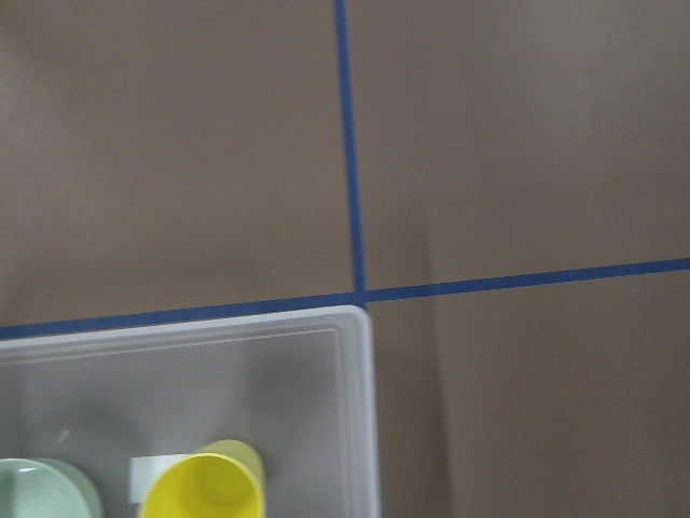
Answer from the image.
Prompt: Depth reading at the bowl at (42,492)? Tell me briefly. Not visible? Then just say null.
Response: Depth: 0.372 m.

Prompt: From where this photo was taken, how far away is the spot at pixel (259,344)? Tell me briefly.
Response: Around 0.404 m.

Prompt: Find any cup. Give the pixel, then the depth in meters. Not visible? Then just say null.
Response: (206,494), 0.368 m

